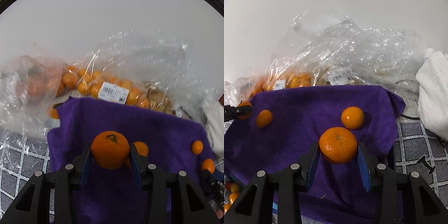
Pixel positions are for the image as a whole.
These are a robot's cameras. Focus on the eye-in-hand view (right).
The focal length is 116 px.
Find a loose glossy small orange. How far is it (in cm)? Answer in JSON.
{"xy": [353, 117], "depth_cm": 16.2}
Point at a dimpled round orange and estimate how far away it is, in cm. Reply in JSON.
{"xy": [338, 148], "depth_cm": 10.3}
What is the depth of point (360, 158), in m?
0.10
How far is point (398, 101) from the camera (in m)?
0.18
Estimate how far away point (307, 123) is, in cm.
19.9
